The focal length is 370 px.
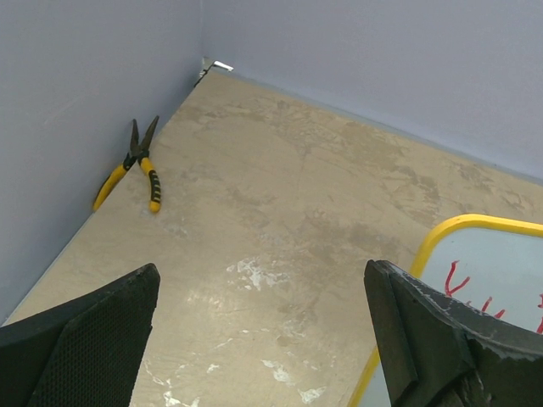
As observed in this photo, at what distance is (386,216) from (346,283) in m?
0.13

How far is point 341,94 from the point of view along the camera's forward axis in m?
0.66

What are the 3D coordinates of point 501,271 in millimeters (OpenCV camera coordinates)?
(141, 42, 215)

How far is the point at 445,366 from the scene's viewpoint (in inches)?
2.95

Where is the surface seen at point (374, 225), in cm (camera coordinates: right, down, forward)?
(14.8, 3.2, 51.7)

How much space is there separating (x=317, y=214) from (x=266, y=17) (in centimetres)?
34.5

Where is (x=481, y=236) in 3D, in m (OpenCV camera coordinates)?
(0.122, 0.019, 0.204)

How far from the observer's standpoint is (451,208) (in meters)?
0.56

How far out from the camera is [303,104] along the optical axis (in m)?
0.66

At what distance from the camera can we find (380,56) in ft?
1.93

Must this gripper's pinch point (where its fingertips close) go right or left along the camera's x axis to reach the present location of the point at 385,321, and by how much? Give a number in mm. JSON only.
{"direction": "right", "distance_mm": 39}

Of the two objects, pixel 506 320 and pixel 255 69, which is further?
pixel 255 69

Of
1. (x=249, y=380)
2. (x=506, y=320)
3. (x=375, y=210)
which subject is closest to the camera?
(x=506, y=320)

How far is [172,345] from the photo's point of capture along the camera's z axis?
1.291 ft

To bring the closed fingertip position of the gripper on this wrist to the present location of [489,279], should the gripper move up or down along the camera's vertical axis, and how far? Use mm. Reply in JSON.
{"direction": "down", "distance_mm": 22}

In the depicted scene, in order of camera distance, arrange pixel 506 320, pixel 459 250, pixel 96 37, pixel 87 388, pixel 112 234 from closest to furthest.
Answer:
pixel 87 388
pixel 459 250
pixel 506 320
pixel 96 37
pixel 112 234

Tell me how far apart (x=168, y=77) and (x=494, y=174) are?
22.64 inches

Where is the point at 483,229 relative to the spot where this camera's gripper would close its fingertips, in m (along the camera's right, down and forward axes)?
(0.122, -0.011, 0.053)

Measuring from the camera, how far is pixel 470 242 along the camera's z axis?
206mm

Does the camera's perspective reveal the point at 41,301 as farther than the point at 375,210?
No

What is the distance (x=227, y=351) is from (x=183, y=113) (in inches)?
15.14

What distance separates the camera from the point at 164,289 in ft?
1.40

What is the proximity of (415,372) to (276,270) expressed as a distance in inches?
14.56

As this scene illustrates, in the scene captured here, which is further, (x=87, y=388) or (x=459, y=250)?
(x=459, y=250)

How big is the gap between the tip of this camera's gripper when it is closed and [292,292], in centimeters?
30.8

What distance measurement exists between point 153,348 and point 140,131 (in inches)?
12.72

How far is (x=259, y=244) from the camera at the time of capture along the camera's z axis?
0.48 metres
